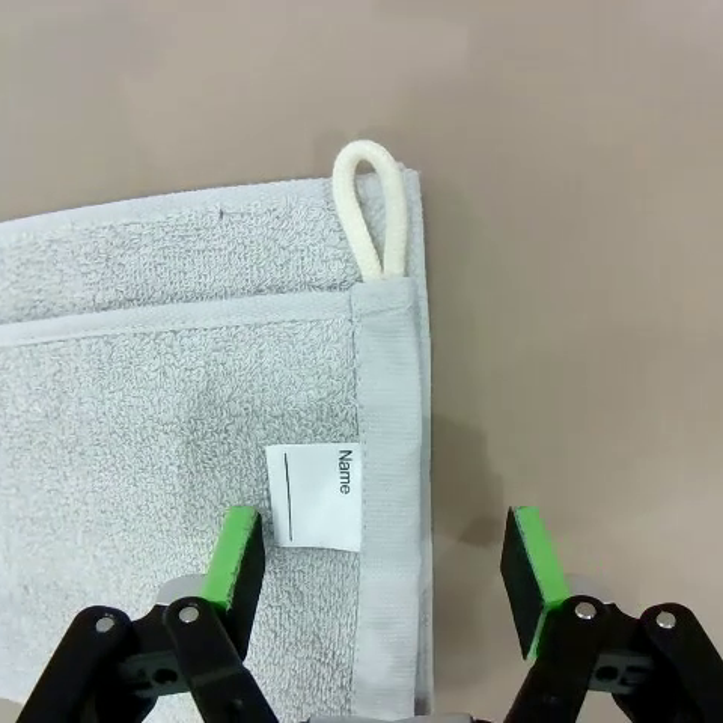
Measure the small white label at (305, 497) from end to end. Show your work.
True size ≈ 2.6 cm
Endpoints: (271, 497), (360, 497)
Size in pixels = 360 - 271 = 89 px
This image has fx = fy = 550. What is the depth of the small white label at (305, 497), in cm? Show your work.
Depth = focal length × true size / size in pixels = 550 × 2.6 / 89 = 16.1 cm
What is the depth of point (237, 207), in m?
0.144
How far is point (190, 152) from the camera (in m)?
0.142
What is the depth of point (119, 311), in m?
0.151
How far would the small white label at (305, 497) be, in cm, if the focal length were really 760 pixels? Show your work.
Depth = focal length × true size / size in pixels = 760 × 2.6 / 89 = 22.2 cm
